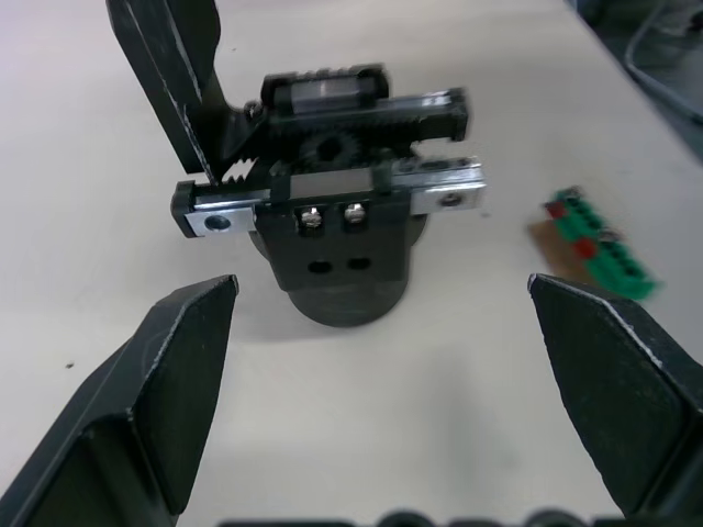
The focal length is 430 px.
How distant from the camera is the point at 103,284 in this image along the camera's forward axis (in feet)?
0.567

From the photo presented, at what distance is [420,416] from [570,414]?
0.056 meters

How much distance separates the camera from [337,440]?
134 mm

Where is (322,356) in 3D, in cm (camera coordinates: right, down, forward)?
(-1.0, 3.3, 15.1)

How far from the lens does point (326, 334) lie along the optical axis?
0.155 metres

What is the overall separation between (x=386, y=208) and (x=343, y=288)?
0.037 meters

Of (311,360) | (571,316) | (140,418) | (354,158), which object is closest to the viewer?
(140,418)

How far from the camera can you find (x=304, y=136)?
118 millimetres

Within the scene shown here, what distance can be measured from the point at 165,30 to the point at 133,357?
6.2cm

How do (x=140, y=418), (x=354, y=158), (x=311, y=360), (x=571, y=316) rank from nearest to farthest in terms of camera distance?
(x=140, y=418) < (x=571, y=316) < (x=354, y=158) < (x=311, y=360)

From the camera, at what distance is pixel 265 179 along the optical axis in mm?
113

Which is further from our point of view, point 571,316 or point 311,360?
point 311,360

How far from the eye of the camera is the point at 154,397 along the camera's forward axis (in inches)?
2.46

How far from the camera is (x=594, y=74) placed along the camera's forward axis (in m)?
0.228

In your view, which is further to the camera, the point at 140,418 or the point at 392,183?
the point at 392,183

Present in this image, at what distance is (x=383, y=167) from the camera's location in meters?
0.110

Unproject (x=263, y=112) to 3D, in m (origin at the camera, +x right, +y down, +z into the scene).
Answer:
(-0.025, -0.042, 0.120)

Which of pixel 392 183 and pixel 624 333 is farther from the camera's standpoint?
pixel 392 183

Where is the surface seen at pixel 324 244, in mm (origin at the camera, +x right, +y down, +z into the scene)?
(-7, -5, 117)

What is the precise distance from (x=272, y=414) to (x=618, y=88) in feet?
0.756

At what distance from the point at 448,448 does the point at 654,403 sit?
0.074 metres

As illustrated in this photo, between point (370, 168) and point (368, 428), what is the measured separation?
3.17 inches

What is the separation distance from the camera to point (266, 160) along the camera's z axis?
121mm
